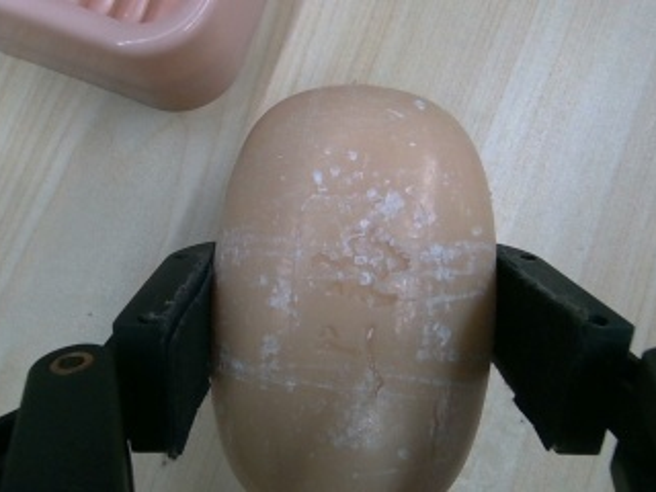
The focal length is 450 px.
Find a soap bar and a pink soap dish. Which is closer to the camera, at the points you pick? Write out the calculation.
Soap bar: pixel (355, 251), depth ≈ 7.4 cm
Pink soap dish: pixel (156, 50), depth ≈ 10.4 cm
Compare the depths: 7.4 < 10.4
Closer to the camera: soap bar
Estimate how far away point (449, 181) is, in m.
0.079
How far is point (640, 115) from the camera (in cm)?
13.8
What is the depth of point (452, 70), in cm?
13.7
